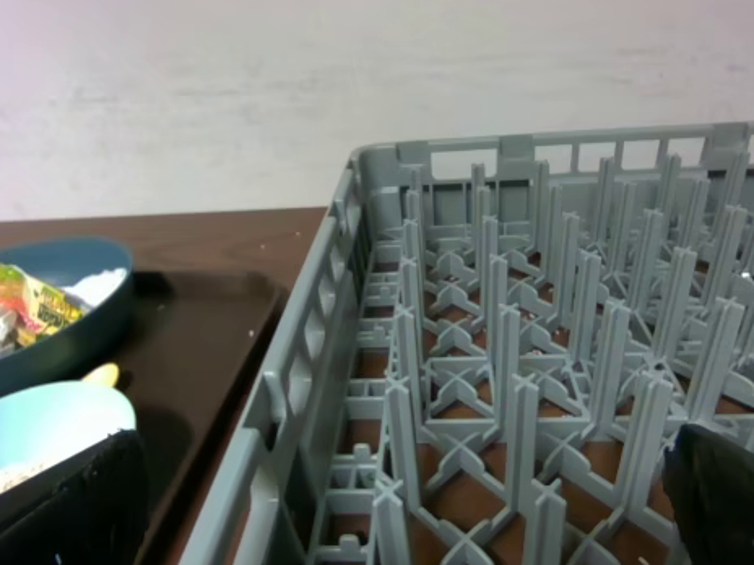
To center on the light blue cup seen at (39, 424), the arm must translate left.
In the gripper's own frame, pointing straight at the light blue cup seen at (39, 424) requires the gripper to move down.
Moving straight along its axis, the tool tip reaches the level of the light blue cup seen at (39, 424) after 16.4 centimetres.
